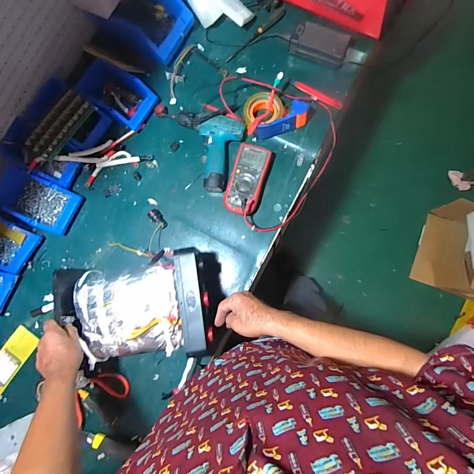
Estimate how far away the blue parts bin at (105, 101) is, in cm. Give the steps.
Endpoints: (86, 71), (149, 117)
Real span ≈ 20.9 cm
Span in the image = √((149 - 86)² + (117 - 71)²) = 78 px
Focal length ≈ 300 px
Distance = focal length · real span / span in the image = 300 · 20.9 / 78 = 80.4 cm
